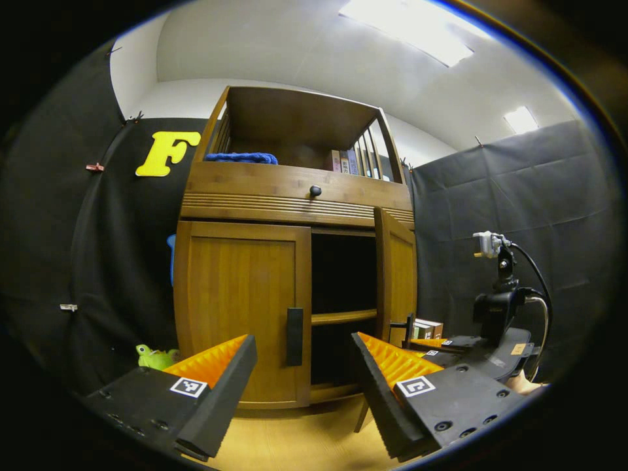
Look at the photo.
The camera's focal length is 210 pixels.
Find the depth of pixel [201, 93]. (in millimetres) About 1104 millimetres.
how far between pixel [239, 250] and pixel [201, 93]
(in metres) About 1.668 metres.
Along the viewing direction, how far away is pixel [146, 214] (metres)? About 0.672 metres.
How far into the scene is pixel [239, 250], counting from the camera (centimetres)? About 38.8 centimetres.
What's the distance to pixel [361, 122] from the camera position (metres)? About 0.762 metres.
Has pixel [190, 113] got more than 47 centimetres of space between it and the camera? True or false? True.
